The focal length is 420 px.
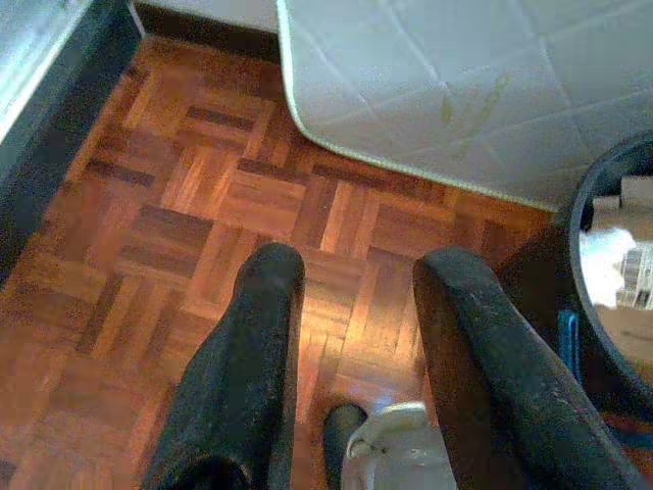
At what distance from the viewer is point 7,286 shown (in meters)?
0.623

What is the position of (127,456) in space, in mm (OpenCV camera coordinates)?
(-272, 286, 548)

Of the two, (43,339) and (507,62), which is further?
(43,339)

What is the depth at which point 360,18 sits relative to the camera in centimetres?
44.0

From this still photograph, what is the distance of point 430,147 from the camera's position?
617 mm

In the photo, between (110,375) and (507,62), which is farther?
(110,375)

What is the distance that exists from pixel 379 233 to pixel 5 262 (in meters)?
0.572

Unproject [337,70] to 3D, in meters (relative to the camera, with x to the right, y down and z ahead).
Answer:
(0.008, -0.217, 0.521)

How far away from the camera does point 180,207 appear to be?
0.674 meters

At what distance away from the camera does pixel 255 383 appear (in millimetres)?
57

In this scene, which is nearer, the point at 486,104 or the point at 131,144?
the point at 486,104

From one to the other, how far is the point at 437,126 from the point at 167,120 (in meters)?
0.466

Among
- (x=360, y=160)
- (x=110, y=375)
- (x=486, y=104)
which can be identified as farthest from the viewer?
(x=360, y=160)

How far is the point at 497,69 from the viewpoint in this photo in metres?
0.453

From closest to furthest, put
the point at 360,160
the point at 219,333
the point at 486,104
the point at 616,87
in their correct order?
the point at 219,333
the point at 616,87
the point at 486,104
the point at 360,160

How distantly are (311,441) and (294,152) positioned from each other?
17.79 inches

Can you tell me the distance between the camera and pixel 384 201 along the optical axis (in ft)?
2.232

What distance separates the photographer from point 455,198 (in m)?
0.682

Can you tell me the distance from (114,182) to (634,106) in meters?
0.732

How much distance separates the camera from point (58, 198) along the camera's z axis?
0.674 m

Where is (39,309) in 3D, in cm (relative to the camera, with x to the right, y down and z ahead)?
(-43.5, 9.9, 61.2)

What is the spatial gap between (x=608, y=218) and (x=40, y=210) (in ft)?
2.698

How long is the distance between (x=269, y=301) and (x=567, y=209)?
1.250 ft
